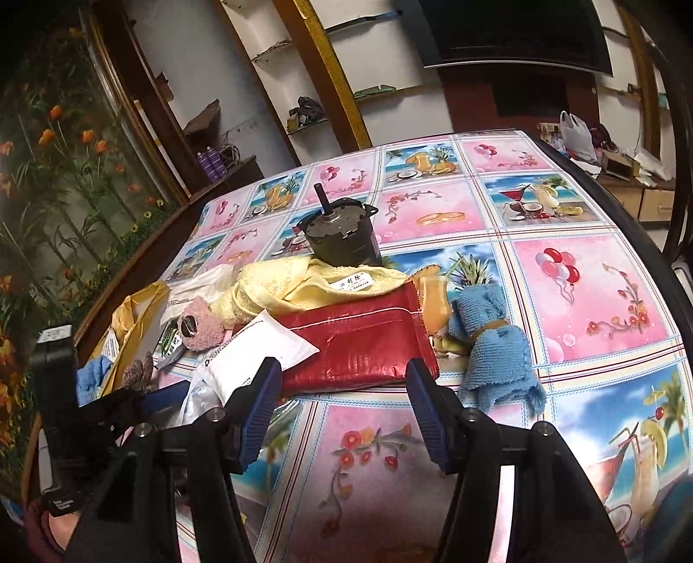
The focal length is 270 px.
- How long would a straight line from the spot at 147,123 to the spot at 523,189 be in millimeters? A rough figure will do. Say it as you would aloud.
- one thousand eight hundred six millimetres
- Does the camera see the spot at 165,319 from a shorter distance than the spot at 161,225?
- yes
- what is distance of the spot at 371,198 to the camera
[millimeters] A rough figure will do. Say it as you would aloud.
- three hundred sixty-one millimetres
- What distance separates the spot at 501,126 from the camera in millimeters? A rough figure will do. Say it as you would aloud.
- one thousand eighty-eight millimetres
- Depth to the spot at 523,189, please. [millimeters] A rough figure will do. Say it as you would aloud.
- two hundred fifty-five millimetres
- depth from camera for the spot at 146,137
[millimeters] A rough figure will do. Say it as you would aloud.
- nine hundred forty-six millimetres
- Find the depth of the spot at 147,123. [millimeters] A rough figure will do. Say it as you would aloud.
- one thousand fourteen millimetres
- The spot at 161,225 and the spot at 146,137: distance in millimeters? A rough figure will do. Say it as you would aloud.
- five hundred twenty-three millimetres
